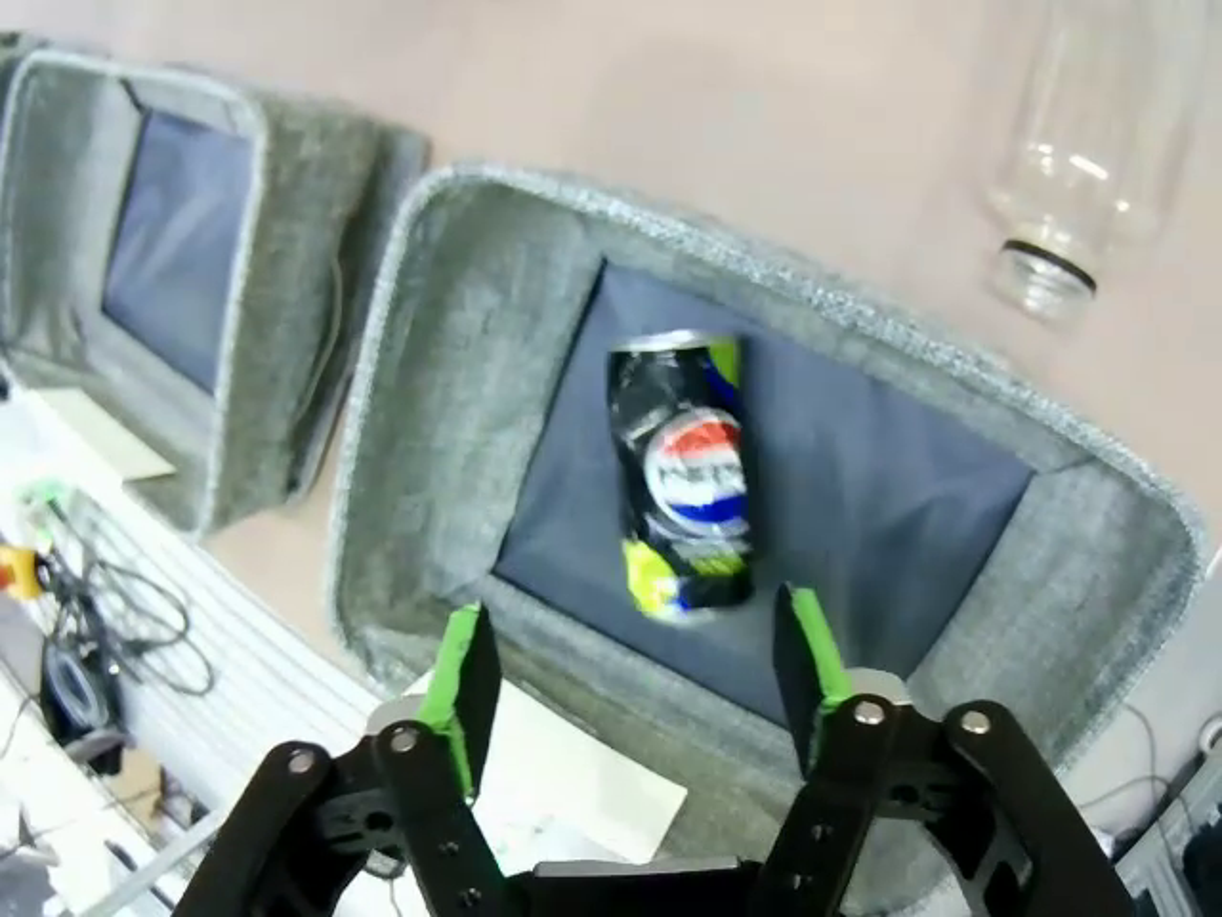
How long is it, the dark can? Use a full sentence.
Taking its longest dimension, the dark can measures about 4.4 in.
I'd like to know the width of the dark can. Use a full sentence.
To grasp the dark can, the gripper must open about 1.8 in.
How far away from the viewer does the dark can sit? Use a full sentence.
The dark can is at a depth of 10.1 in.
